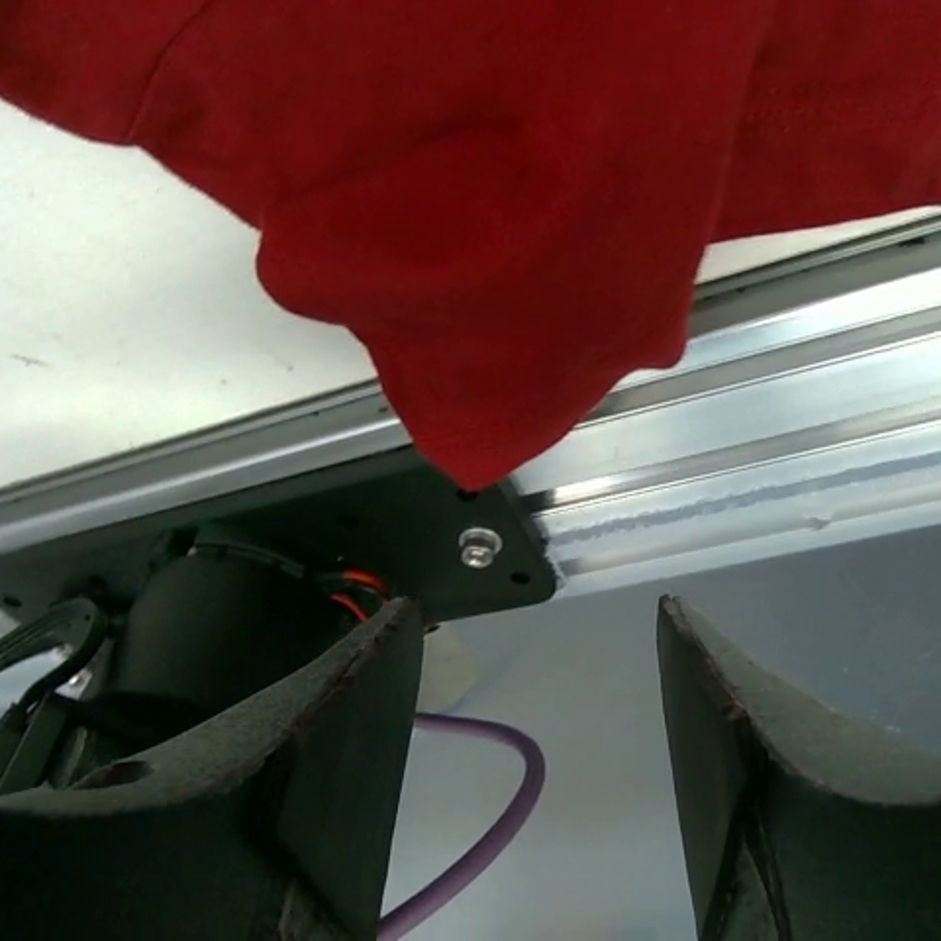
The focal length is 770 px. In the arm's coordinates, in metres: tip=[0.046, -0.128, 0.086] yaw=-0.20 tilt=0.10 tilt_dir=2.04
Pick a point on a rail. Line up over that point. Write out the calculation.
Rail: at (885, 432)
Where the gripper would land: (562, 414)
Error right in the picture ≈ 0.089 m
Error up in the picture ≈ -0.016 m
Picture right, in the arm's axes = (cos(yaw), sin(yaw)) = (cos(-0.20), sin(-0.20)) = (0.980, -0.199)
Picture up, in the arm's axes = (-sin(yaw), cos(yaw)) = (0.199, 0.980)
Move = error right · picture right + error up · picture up = 0.089 · (0.980, -0.199) + (-0.016) · (0.199, 0.980) = (0.084, -0.033) m
Target = tip + move = (0.046, -0.128) + (0.084, -0.033) = (0.130, -0.161) m
Length of the move = √(0.084² + (-0.033)²) = 0.090 m
Lined up to begin with (within 0.02 m)? 0.090 ≥ 0.02, so no
